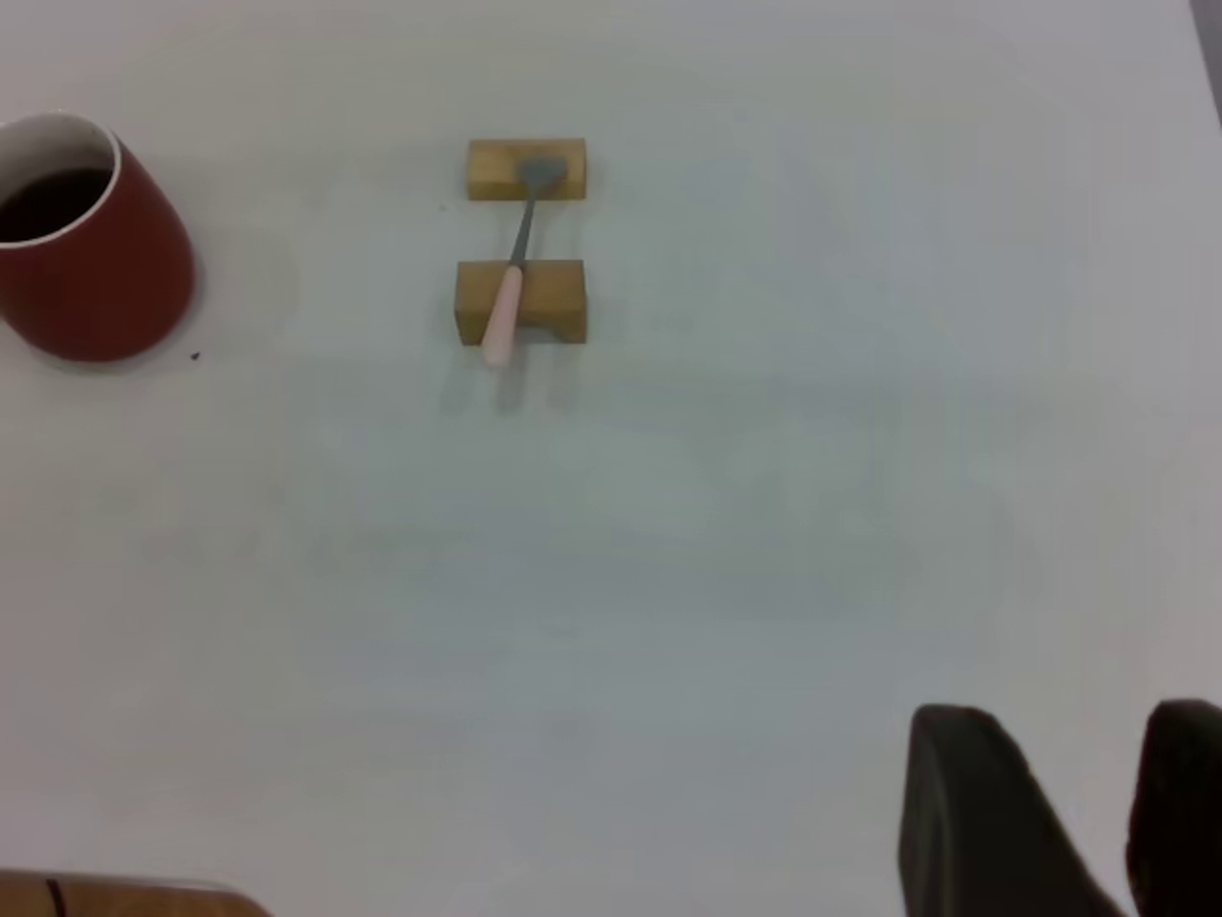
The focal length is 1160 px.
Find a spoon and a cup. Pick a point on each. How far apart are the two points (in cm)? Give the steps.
Spoon: pixel (510, 268), depth ≈ 54.7 cm
Cup: pixel (88, 249), depth ≈ 49.8 cm
Difference in the image plane ≈ 17.5 cm
Depth difference = 54.7 − 49.8 = 4.9 cm
Straight-line distance = √(difference in the image plane² + depth difference²) = √(17.5² + 4.9²) = 18.2 cm
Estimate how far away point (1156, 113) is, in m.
0.625
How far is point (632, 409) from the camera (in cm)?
54.3
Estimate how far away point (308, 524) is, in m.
0.517
